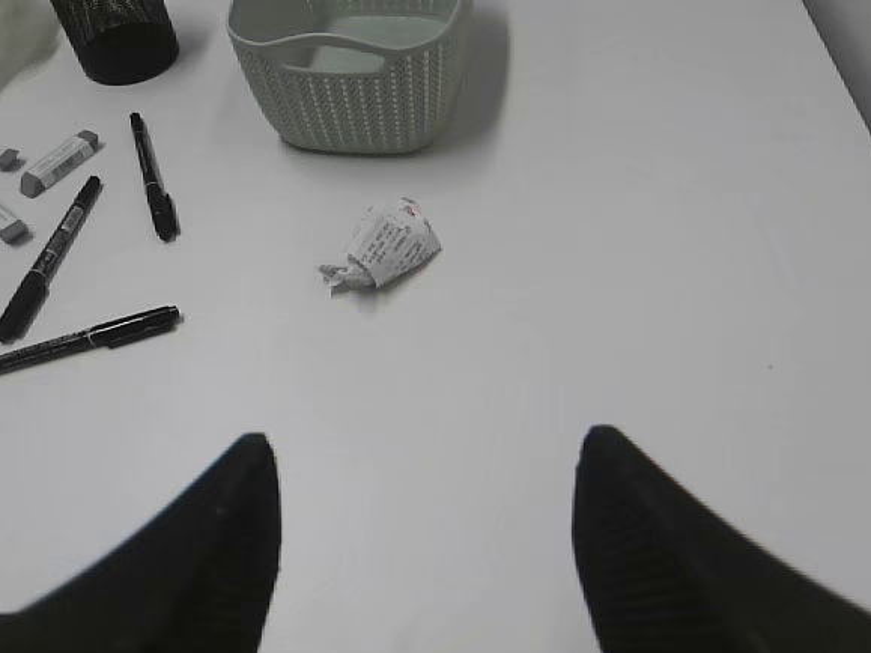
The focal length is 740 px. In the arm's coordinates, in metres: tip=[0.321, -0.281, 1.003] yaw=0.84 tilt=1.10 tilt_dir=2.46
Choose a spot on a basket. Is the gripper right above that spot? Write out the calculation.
Basket: at (351, 75)
Going straight down, the gripper lands: below the picture
Error right in the picture ≈ -0.053 m
Error up in the picture ≈ 0.350 m
Picture right, in the arm's axes = (cos(yaw), sin(yaw)) = (cos(0.84), sin(0.84)) = (0.667, 0.745)
Picture up, in the arm's axes = (-sin(yaw), cos(yaw)) = (-0.745, 0.667)
Move = error right × picture right + error up × picture up = -0.053 × (0.667, 0.745) + 0.350 × (-0.745, 0.667) = (-0.296, 0.194) m
Target = tip + move = (0.321, -0.281) + (-0.296, 0.194) = (0.025, -0.087) m
Length of the move = √((-0.296)² + 0.194²) = 0.354 m
Lined up (within 0.02 m)? 0.354 ≥ 0.02, so no
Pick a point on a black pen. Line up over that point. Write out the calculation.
Black pen: at (160, 203)
Going straight down, the gripper lands: below the picture
Error right in the picture ≈ -0.187 m
Error up in the picture ≈ 0.315 m
Picture right, in the arm's axes = (cos(yaw), sin(yaw)) = (cos(0.84), sin(0.84)) = (0.667, 0.745)
Picture up, in the arm's axes = (-sin(yaw), cos(yaw)) = (-0.745, 0.667)
Move = error right × picture right + error up × picture up = -0.187 × (0.667, 0.745) + 0.315 × (-0.745, 0.667) = (-0.359, 0.071) m
Target = tip + move = (0.321, -0.281) + (-0.359, 0.071) = (-0.038, -0.210) m
Length of the move = √((-0.359)² + 0.071²) = 0.366 m
Already lined up (within 0.02 m)? 0.366 ≥ 0.02, so no
